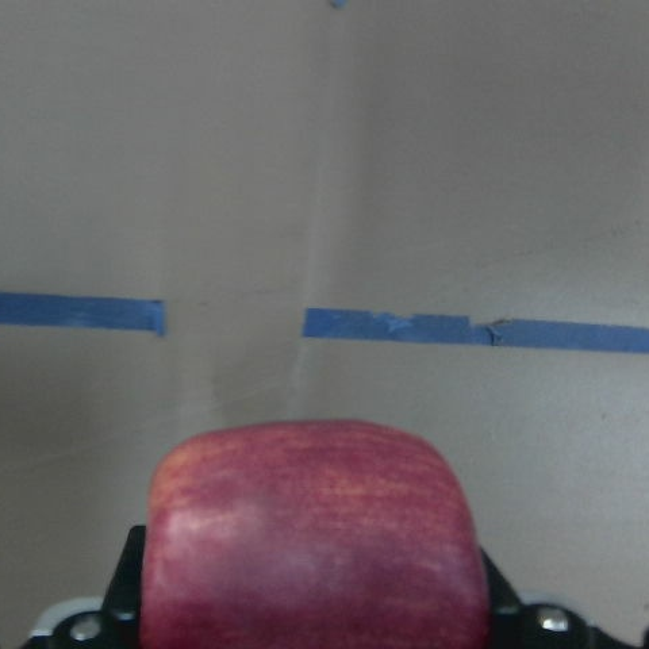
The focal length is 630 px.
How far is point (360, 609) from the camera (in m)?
0.134
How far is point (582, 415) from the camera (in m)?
0.232
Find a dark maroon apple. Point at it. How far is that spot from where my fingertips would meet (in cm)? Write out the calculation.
Where the fingertips would meet: at (295, 551), depth: about 16.0 cm
Dark maroon apple: at (302, 534), depth: about 14.0 cm
Ahead = object depth - fingertip depth = 14.0 - 16.0 = -2.0 cm
Right of the fingertips: about 0.0 cm
Down from the fingertips: about -1.1 cm
Total distance = sqrt(ahead^2 + right^2 + down^2) = sqrt((-2.0)^2 + 0.0^2 + (-1.1)^2) = 2.3 cm
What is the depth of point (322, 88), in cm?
19.7
